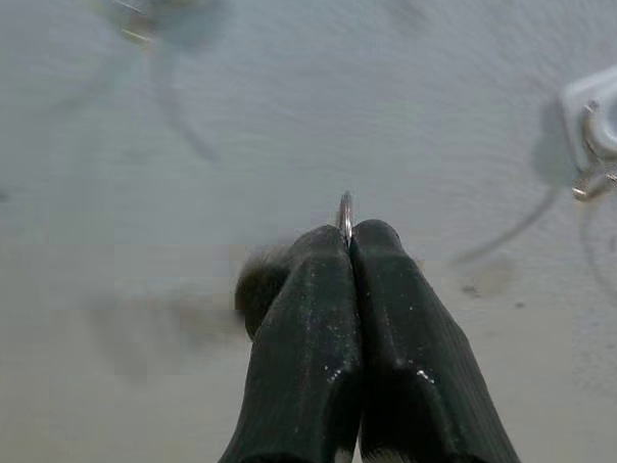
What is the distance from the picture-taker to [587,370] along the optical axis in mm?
242

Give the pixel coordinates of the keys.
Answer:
[344, 214]

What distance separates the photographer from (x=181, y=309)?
262 millimetres

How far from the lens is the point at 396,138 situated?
0.704 feet

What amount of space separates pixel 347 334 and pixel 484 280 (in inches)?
7.70

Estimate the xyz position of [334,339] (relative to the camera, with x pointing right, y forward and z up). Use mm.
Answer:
(4, 60, -16)

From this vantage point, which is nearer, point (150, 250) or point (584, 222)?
point (584, 222)

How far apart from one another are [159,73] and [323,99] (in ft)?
0.286

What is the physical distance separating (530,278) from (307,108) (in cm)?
15.4

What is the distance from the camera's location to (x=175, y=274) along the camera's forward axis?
0.836ft

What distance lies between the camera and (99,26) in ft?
0.691

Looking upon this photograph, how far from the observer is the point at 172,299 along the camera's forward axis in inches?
10.28

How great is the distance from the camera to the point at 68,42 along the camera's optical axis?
21.5 centimetres

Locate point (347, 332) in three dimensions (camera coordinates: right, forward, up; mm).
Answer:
(6, 62, -15)

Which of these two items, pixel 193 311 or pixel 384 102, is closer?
pixel 384 102

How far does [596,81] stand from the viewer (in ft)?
0.640

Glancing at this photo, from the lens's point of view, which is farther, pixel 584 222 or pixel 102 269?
pixel 102 269

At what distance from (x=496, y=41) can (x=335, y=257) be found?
17.6cm
